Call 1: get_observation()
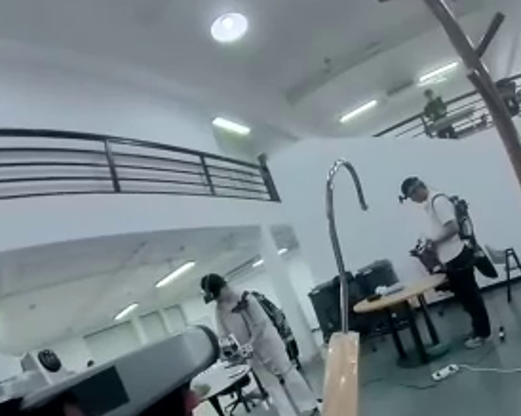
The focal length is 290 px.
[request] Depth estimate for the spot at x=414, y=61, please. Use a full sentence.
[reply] The spot at x=414, y=61 sits 7.74 meters from the camera.
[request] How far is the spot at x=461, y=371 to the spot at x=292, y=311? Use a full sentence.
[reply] The 3D distance between the spot at x=461, y=371 and the spot at x=292, y=311 comes to 3.27 meters.
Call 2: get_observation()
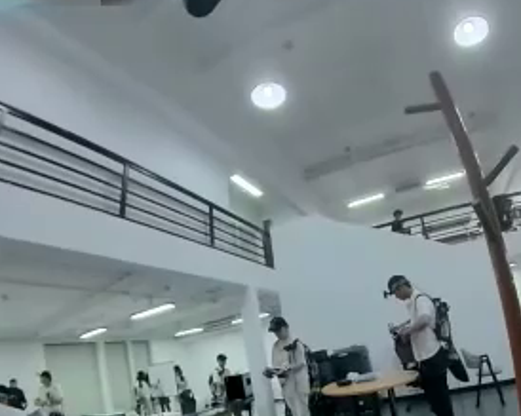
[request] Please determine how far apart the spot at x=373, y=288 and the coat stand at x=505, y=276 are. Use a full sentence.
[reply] As the crow flies, the spot at x=373, y=288 to the coat stand at x=505, y=276 is 4.54 meters.
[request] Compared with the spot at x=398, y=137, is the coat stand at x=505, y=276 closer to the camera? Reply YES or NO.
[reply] YES.
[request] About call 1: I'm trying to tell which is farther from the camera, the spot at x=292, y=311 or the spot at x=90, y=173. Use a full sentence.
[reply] In terms of distance to the camera, between the spot at x=292, y=311 and the spot at x=90, y=173 the larger belongs to the spot at x=292, y=311.
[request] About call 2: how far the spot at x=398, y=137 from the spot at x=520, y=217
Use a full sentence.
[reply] Going straight from the spot at x=398, y=137 to the spot at x=520, y=217 covers 3.74 meters.
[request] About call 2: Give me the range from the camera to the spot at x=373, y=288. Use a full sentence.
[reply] The distance between the lens and the spot at x=373, y=288 is 4.50 meters.
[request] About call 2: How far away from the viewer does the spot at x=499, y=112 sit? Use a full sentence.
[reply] From the lens, the spot at x=499, y=112 is about 5.89 meters away.
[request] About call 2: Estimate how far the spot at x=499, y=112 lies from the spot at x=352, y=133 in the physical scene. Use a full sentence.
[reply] A straight line from the spot at x=352, y=133 to the spot at x=499, y=112 would be 3.75 meters long.
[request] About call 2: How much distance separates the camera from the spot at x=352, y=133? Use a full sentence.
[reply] Along the camera's viewing axis, the spot at x=352, y=133 is 7.44 meters out.
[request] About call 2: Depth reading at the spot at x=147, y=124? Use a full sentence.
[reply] The distance from the camera to the spot at x=147, y=124 is 5.32 meters.
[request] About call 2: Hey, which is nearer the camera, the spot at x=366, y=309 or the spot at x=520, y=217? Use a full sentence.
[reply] Looking at the spot at x=366, y=309 and the spot at x=520, y=217, what sits nearer the lens is the spot at x=366, y=309.
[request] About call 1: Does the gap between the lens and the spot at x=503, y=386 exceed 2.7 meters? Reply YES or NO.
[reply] NO.
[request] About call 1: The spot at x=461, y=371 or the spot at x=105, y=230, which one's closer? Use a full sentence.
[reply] Between the spot at x=105, y=230 and the spot at x=461, y=371, the one more in the foreground is the spot at x=461, y=371.
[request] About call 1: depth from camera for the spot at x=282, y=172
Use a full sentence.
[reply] The distance from the camera to the spot at x=282, y=172 comes out to 5.96 meters.
